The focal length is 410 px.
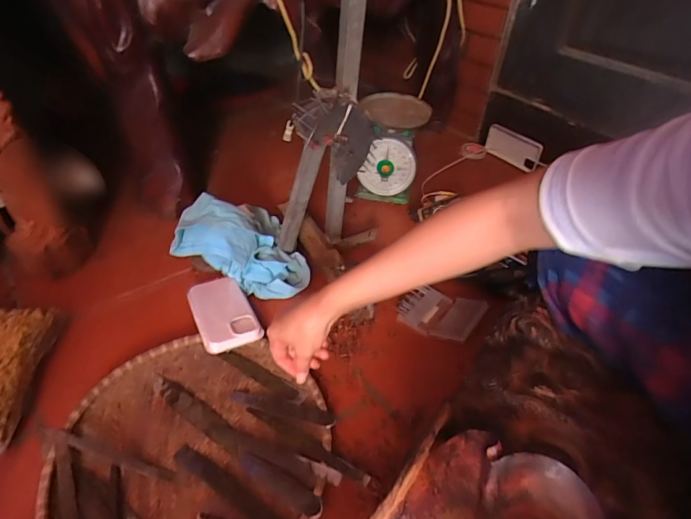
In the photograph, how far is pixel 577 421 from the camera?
1.234 ft

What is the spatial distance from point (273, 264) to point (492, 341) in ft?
1.304

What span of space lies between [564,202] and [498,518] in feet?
0.830

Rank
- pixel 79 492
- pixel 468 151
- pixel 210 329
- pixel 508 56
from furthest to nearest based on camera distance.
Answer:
pixel 468 151 → pixel 508 56 → pixel 210 329 → pixel 79 492

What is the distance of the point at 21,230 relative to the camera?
0.704 meters

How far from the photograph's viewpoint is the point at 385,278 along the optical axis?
43.4 cm

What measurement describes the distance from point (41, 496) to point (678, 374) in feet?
2.245

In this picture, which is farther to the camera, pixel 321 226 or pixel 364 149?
pixel 321 226

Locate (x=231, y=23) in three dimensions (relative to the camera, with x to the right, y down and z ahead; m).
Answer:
(-0.210, -0.434, 0.760)

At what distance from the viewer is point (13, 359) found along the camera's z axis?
57.7cm

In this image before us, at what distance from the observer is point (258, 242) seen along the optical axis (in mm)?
734

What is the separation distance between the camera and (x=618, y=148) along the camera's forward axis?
0.973 ft

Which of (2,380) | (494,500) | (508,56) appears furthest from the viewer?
(508,56)

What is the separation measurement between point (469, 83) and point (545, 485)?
99.9cm

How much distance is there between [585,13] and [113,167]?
3.379ft

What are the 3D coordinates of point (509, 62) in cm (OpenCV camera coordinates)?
(39.2, -46.9, 98.4)

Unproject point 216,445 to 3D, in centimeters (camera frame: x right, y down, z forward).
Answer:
(-17.0, 24.5, 54.4)

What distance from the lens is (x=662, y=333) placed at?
37.1 centimetres

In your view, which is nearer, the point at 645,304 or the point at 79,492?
the point at 645,304

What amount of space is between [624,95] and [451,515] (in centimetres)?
100.1

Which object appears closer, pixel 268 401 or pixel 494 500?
pixel 494 500

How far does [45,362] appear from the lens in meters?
0.664

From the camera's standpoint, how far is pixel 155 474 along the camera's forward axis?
20.35 inches
